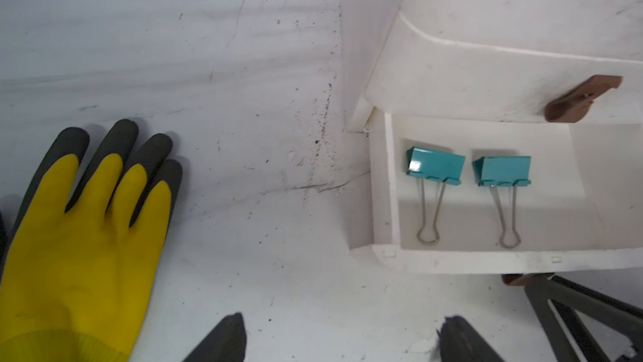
The approach depth from the fingertips to the drawer at (596, 213) is about 19 cm.
The approach depth from the fingertips to the yellow glove at (85, 245) is about 10 cm.
The approach depth from the fingertips to the blue binder clip at (433, 165) is about 18 cm.
The approach depth from the fingertips to the small brown tab handle at (567, 109) is about 13 cm.
In the gripper's camera frame, the direction toward the small brown tab handle at (567, 109) is up.
